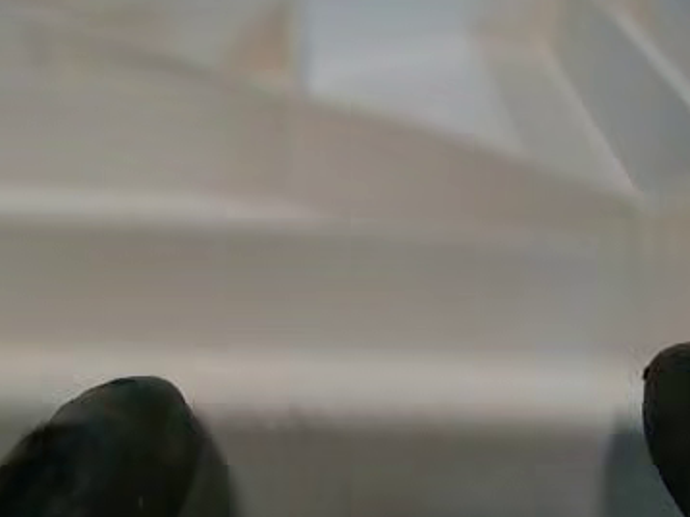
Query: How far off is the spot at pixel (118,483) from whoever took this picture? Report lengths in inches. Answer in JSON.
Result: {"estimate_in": 2.9}
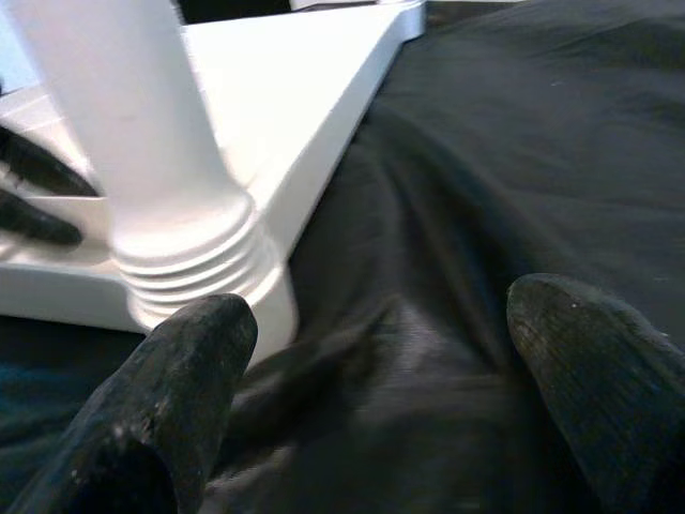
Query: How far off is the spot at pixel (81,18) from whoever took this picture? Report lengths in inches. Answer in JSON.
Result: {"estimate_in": 3.6}
